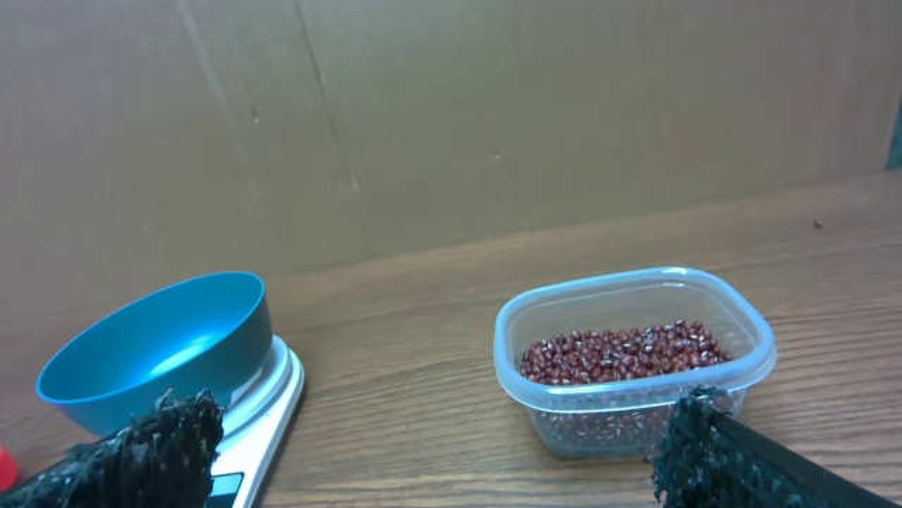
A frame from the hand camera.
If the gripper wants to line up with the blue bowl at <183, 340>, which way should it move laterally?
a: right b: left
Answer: b: left
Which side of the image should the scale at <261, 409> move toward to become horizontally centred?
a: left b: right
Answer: b: right
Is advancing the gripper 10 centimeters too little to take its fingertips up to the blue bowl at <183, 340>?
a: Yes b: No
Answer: a: Yes
